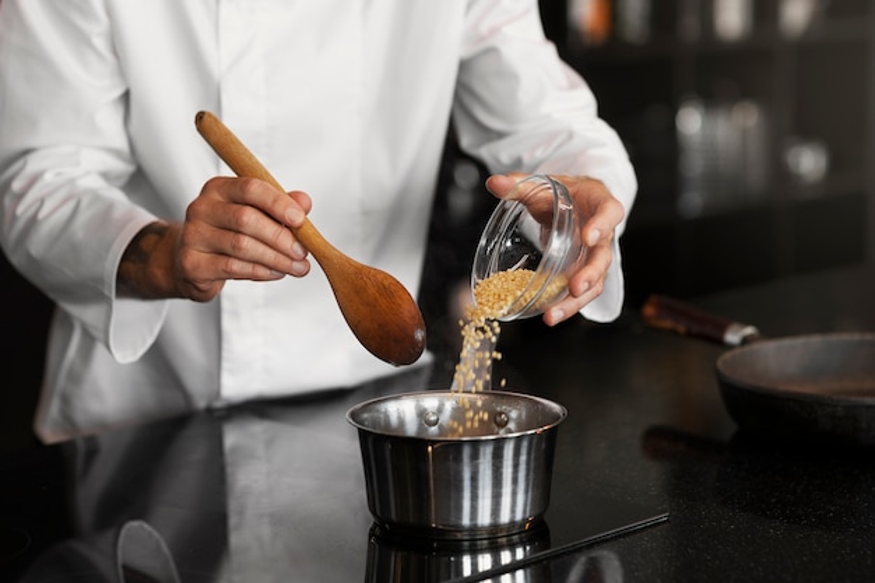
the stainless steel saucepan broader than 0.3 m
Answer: nope
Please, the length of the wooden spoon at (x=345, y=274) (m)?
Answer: 0.26
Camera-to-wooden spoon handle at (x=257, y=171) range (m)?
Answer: 1.58
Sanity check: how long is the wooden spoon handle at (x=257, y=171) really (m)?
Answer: 0.16
